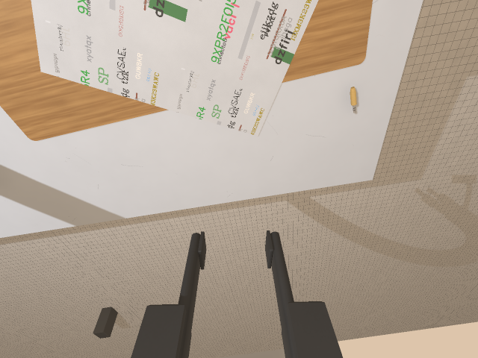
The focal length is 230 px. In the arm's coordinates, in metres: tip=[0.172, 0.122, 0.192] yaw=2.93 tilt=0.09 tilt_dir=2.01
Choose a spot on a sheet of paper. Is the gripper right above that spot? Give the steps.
Sheet of paper: pixel (176, 51)
Going straight down, the gripper lands at: (224, 104)
Error right in the image ≈ -0.059 m
Error up in the image ≈ 0.068 m
Image right, in the arm's axes = (cos(yaw), sin(yaw)) = (cos(2.93), sin(2.93)) = (-0.978, 0.210)
Image up, in the arm's axes = (-sin(yaw), cos(yaw)) = (-0.210, -0.978)
Move = error right × image right + error up × image up = -0.059 × (-0.978, 0.210) + 0.068 × (-0.210, -0.978) = (0.043, -0.079) m
Goal = tip + move = (0.172, 0.122) + (0.043, -0.079) = (0.215, 0.043) m
Length of the move = √(0.043² + (-0.079)²) = 0.090 m
Lined up (within 0.02 m)? 0.090 ≥ 0.02, so no
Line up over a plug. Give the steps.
Plug: pixel (353, 98)
Going straight down, the gripper lands at: (224, 104)
Error right in the image ≈ 0.186 m
Error up in the image ≈ 0.008 m
Image right, in the arm's axes = (cos(yaw), sin(yaw)) = (cos(2.93), sin(2.93)) = (-0.978, 0.210)
Image up, in the arm's axes = (-sin(yaw), cos(yaw)) = (-0.210, -0.978)
Move = error right × image right + error up × image up = 0.186 × (-0.978, 0.210) + 0.008 × (-0.210, -0.978) = (-0.184, 0.031) m
Goal = tip + move = (0.172, 0.122) + (-0.184, 0.031) = (-0.012, 0.153) m
Length of the move = √((-0.184)² + 0.031²) = 0.187 m
Already lined up (within 0.02 m)? 0.187 ≥ 0.02, so no
